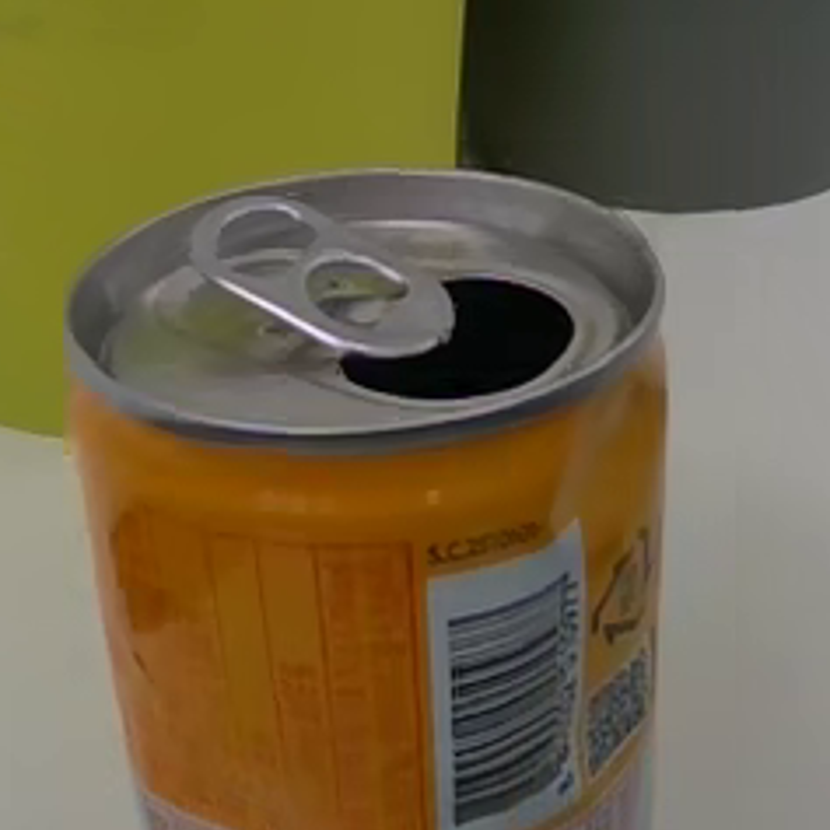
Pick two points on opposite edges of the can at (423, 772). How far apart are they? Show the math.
Real size ≈ 5.0 cm
Endpoints: (134, 772), (649, 772)
Size in pixels = 649 - 134 = 515 px
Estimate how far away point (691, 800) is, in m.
0.237
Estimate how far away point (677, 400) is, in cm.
36.0
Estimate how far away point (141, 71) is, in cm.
30.5
